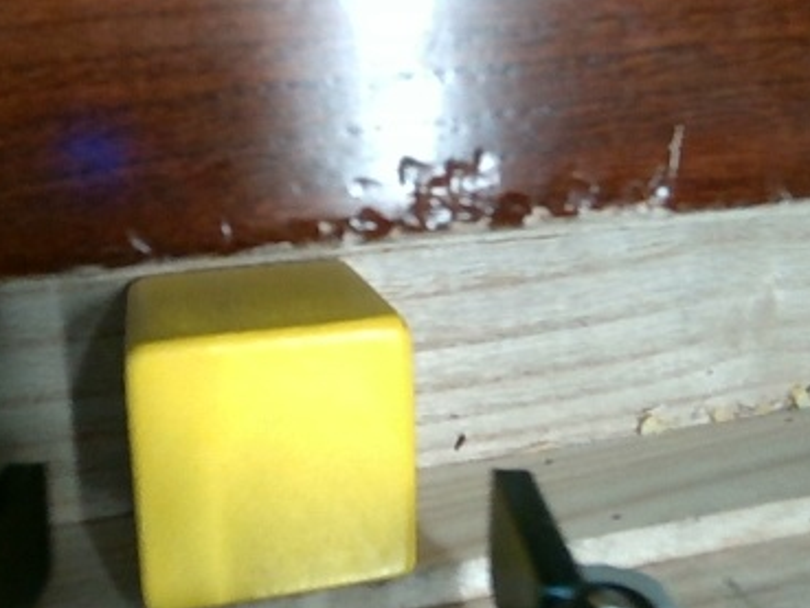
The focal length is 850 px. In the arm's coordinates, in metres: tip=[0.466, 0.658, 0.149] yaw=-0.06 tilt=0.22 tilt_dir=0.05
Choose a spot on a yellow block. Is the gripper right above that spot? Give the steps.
Yellow block: at (271, 383)
Going straight down, the gripper lands at: (276, 499)
Gap right in the image ≈ -0.003 m
Gap up in the image ≈ 0.028 m
Image right, in the arm's axes = (cos(yaw), sin(yaw)) = (cos(-0.06), sin(-0.06)) = (0.998, -0.060)
Image up, in the arm's axes = (-sin(yaw), cos(yaw)) = (0.060, 0.998)
Move = gap right × image right + gap up × image up = -0.003 × (0.998, -0.060) + 0.028 × (0.060, 0.998) = (-0.001, 0.028) m
Target = tip + move = (0.466, 0.658) + (-0.001, 0.028) = (0.465, 0.686) m
Length of the move = √((-0.001)² + 0.028²) = 0.028 m
Lined up (within 0.02 m)? 0.028 ≥ 0.02, so no
